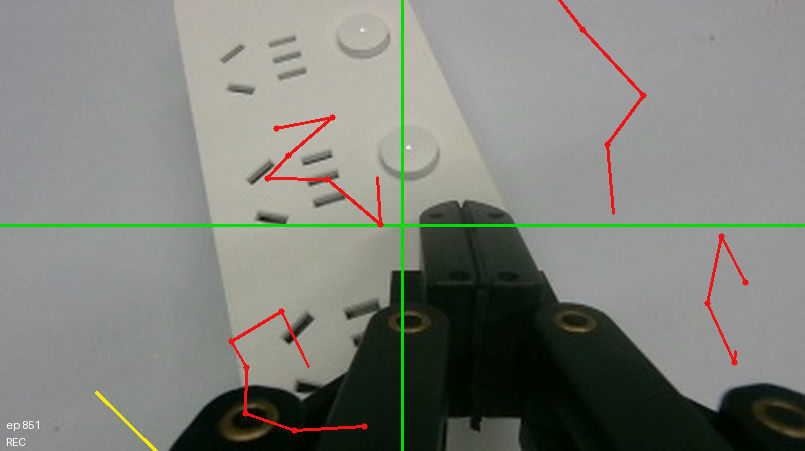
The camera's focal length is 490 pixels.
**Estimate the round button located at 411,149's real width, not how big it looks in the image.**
roughly 1.6 cm

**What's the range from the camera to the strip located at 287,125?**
roughly 13.3 cm

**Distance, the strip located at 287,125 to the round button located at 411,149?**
roughly 3.5 cm

